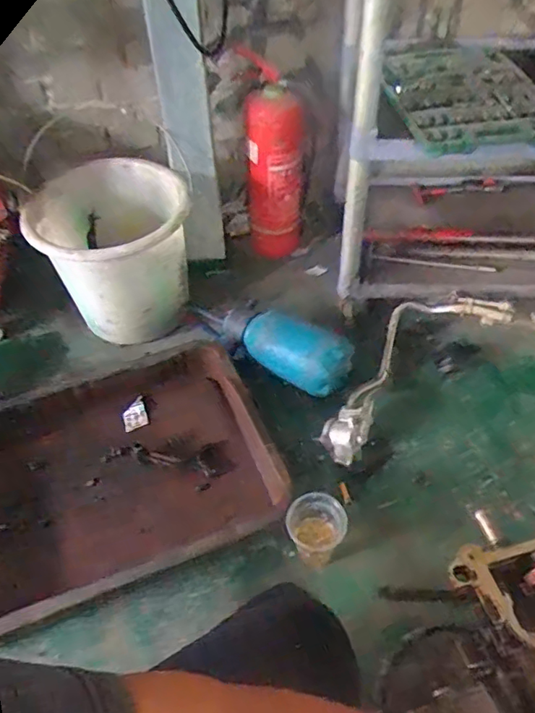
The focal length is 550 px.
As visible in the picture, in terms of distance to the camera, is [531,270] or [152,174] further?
[531,270]

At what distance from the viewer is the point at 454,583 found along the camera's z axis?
855 millimetres

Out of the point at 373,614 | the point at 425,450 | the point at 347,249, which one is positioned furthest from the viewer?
the point at 347,249

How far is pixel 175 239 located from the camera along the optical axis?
3.332 feet

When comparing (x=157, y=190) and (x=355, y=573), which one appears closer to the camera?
(x=355, y=573)

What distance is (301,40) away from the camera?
3.978 ft

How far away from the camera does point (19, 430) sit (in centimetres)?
99.3

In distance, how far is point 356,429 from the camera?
3.309 ft

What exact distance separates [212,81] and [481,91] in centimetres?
52.3

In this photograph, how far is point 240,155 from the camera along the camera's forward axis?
48.46 inches

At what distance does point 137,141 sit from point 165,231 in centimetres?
24.6

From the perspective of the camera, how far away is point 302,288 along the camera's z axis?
1.355 m

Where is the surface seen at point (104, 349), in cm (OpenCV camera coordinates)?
(-34.1, -1.4, 114.7)

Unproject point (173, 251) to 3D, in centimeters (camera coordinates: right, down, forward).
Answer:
(-17.4, -19.5, 101.7)

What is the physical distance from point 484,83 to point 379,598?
38.49 inches

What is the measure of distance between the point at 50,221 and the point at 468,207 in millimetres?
1031

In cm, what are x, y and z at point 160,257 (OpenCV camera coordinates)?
(-19.6, -18.0, 100.3)

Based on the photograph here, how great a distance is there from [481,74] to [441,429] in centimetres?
69.6

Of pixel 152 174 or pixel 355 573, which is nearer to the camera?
pixel 355 573

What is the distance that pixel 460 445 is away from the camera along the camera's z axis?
1047 mm

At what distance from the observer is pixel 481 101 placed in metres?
1.006

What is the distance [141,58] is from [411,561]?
90.7 cm

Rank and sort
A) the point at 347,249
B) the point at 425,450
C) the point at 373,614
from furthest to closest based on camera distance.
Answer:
1. the point at 347,249
2. the point at 425,450
3. the point at 373,614
